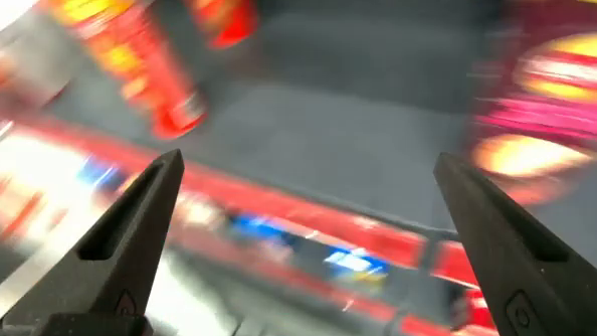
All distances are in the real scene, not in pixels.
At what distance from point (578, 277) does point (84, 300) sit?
10.5cm

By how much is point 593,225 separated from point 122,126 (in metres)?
0.516

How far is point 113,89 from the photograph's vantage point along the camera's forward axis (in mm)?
476

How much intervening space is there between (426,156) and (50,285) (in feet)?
1.075

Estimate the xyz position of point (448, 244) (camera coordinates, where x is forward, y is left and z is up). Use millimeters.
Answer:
(291, -132, -68)

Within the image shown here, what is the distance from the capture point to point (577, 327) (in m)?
0.064

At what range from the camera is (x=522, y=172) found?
9.23 inches

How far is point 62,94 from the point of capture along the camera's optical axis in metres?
0.496

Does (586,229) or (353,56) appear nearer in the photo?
(586,229)

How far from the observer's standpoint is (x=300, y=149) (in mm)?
371

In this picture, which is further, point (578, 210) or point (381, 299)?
point (381, 299)

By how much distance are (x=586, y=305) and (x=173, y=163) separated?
11.5cm

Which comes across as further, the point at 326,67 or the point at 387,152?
the point at 326,67

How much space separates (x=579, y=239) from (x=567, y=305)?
0.887ft

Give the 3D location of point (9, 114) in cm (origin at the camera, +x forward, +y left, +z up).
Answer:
(50.2, 45.9, 8.6)

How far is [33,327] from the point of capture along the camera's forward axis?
0.059 m

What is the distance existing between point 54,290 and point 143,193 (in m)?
0.037

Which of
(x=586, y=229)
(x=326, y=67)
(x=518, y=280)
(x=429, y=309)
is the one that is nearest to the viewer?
(x=518, y=280)

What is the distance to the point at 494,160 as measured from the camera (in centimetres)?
23.9

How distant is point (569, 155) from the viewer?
0.209 meters

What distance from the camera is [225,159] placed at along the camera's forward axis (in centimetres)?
38.3

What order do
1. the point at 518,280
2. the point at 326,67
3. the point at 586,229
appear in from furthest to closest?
1. the point at 326,67
2. the point at 586,229
3. the point at 518,280

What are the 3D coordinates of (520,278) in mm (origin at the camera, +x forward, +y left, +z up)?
(80, -53, -27)
